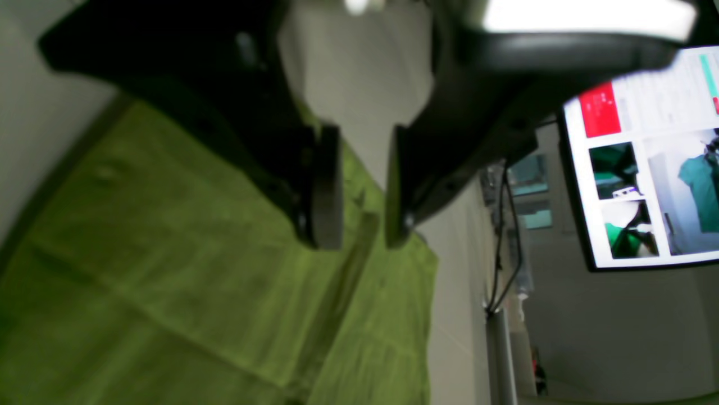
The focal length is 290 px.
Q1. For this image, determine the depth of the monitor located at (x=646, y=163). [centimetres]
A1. Around 54.7cm.

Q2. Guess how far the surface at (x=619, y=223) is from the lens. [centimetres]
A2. Looks like 55.8cm.

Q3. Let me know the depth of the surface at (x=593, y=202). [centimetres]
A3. It's about 57.7cm away.

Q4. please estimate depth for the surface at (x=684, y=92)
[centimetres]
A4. The camera is 52.5cm from the surface at (x=684, y=92).

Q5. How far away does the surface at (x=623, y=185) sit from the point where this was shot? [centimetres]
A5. The surface at (x=623, y=185) sits about 55.8cm away.

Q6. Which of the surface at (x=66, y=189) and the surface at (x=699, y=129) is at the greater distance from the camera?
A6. It's the surface at (x=699, y=129).

